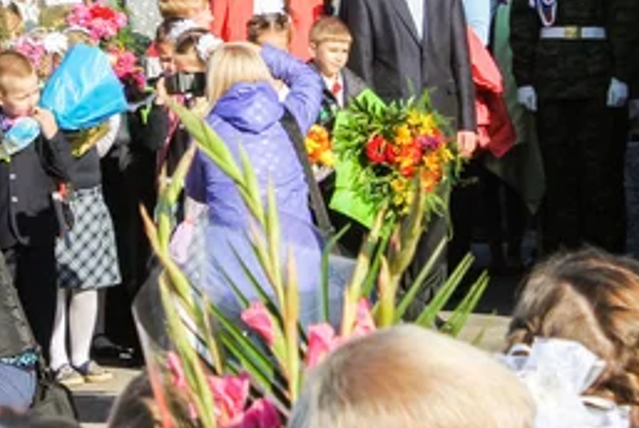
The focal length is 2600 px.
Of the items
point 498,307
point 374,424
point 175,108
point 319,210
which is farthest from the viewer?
point 498,307

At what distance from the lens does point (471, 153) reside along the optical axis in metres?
12.3

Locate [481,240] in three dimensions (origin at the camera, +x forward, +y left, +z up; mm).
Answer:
(13968, -861, -138)

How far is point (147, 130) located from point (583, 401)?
8.05 metres

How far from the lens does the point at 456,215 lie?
13758 millimetres

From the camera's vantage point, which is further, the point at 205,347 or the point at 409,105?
the point at 409,105

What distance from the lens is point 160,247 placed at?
11.6 ft

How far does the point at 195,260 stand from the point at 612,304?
106 centimetres

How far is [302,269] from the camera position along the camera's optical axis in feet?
12.2

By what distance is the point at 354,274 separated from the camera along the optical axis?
3.70 m

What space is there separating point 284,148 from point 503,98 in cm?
323

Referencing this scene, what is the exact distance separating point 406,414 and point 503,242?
10913mm

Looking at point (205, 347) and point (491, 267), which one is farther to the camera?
point (491, 267)

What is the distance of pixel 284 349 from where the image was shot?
137 inches

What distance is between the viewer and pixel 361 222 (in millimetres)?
10895

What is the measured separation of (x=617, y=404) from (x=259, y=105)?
5.71m

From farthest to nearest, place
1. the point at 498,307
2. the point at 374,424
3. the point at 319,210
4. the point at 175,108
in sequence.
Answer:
the point at 498,307 → the point at 319,210 → the point at 175,108 → the point at 374,424

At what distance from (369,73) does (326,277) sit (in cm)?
854

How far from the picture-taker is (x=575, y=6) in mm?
12957

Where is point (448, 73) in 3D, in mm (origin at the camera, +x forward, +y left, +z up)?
(12347, -612, 666)

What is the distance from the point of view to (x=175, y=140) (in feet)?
36.9

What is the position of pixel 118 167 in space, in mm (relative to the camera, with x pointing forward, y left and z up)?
(12144, 943, 215)
